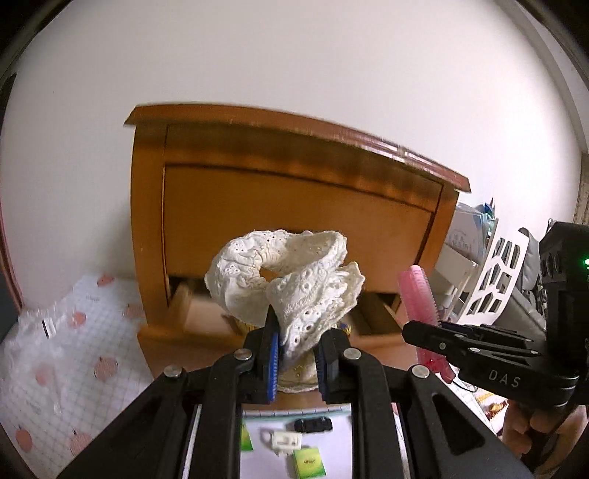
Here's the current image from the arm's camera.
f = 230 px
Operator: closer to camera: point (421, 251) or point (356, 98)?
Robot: point (421, 251)
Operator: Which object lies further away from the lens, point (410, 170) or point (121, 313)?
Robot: point (121, 313)
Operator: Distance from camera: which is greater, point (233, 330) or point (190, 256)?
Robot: point (233, 330)
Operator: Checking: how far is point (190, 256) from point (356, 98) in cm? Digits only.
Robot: 59.2
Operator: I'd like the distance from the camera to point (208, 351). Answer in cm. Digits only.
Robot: 20.2
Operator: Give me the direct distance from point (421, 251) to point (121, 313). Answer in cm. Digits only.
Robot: 75.0
